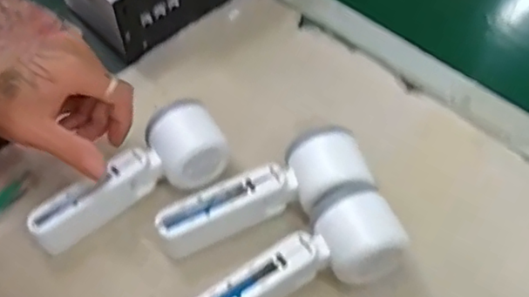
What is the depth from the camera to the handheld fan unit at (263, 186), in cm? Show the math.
Edges: (159, 239), (359, 148)
Actual span across the line of sight: about 16.7 cm
Span in pixels = sqrt((359 - 159)^2 + (239 - 148)^2) = 220 px
Focal length: about 620 px
Distance from the camera = focal length * actual span / span in pixels = 620 * 16.7 / 220 = 47.1 cm
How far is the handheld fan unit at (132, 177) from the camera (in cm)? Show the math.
Edges: (37, 243), (217, 124)
Actual span across the line of sight: about 17.0 cm
Span in pixels = sqrt((217 - 37)^2 + (243 - 124)^2) = 216 px
Distance from the camera = focal length * actual span / span in pixels = 620 * 17.0 / 216 = 48.8 cm
